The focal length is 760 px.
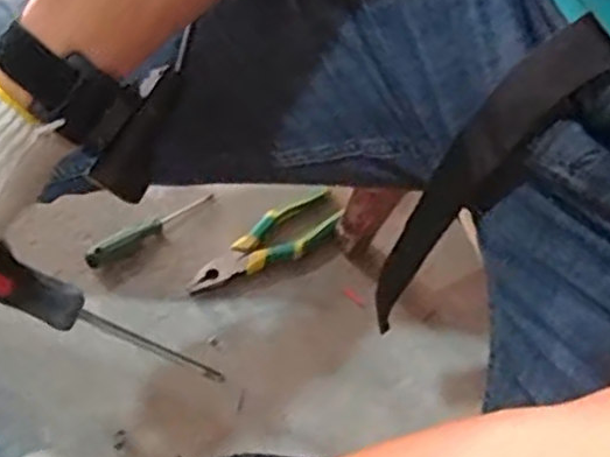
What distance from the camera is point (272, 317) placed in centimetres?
80.1

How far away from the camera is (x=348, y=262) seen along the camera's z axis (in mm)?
841

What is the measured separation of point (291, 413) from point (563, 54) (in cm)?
50.9

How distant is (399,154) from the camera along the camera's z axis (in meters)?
0.44

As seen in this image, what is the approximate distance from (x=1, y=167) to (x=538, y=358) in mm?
271

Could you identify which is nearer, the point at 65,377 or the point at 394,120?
the point at 394,120

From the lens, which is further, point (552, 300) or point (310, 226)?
point (310, 226)

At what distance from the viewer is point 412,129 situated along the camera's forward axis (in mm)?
425

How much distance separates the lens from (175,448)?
718 millimetres

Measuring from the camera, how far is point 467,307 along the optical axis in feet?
2.70

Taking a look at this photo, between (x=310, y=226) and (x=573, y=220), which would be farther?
(x=310, y=226)

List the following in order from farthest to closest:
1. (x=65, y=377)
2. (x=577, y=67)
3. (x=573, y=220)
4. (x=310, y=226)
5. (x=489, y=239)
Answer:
(x=310, y=226) > (x=65, y=377) > (x=489, y=239) > (x=573, y=220) > (x=577, y=67)

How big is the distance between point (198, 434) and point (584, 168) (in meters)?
0.50

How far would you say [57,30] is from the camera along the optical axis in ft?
1.05

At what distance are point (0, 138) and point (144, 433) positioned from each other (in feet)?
1.51

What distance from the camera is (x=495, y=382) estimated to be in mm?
410

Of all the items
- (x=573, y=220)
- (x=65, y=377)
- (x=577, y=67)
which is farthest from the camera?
(x=65, y=377)

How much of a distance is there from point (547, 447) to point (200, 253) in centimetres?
65.4

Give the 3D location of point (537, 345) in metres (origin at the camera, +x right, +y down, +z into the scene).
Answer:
(0.110, 0.056, 0.388)

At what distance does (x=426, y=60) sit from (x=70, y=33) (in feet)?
0.60

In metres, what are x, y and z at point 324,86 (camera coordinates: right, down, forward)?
(0.011, -0.081, 0.437)

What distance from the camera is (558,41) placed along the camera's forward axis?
0.33 metres

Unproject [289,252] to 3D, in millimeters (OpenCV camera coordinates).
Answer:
(-18, 26, 824)
